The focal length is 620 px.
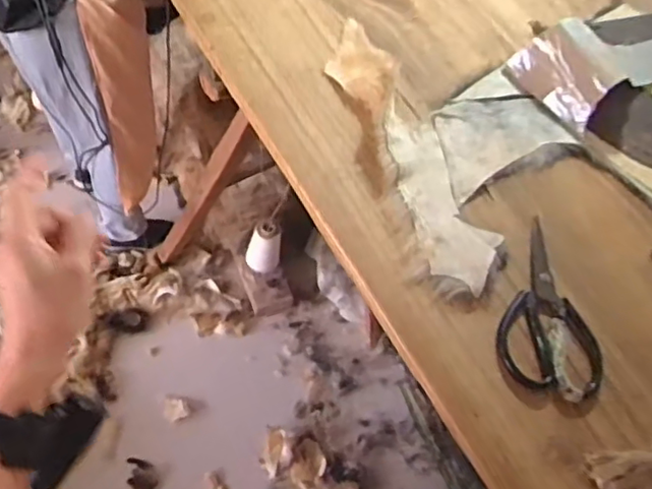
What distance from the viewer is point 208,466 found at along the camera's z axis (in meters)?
1.46

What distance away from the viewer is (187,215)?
150.4 centimetres

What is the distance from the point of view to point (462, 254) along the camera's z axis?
0.72 metres

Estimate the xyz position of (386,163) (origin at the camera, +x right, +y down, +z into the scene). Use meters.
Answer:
(0.071, -0.099, 0.762)

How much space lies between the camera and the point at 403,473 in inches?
62.27

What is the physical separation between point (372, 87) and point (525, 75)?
23.5cm

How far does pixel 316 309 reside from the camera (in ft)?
5.77

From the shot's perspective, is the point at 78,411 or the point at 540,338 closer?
the point at 78,411

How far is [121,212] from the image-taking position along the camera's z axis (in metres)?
1.47

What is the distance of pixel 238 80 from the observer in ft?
2.63

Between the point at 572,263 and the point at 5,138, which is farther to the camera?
the point at 5,138

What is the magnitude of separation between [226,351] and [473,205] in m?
1.00

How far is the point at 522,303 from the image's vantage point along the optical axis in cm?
71.2

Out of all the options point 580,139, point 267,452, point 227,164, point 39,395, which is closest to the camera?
point 39,395

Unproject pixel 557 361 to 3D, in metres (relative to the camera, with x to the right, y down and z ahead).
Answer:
(0.241, 0.123, 0.675)

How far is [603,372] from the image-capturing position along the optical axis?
700mm

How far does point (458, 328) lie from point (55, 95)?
93.4 centimetres

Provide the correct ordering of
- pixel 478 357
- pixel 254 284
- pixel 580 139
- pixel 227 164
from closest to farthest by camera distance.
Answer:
pixel 478 357 < pixel 580 139 < pixel 227 164 < pixel 254 284

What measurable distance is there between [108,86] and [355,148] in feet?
2.07

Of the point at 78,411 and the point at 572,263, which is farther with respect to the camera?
the point at 572,263

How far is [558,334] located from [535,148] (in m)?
0.27

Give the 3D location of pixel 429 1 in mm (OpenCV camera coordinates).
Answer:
(156, -374, 971)

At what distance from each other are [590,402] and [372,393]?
101.1 centimetres
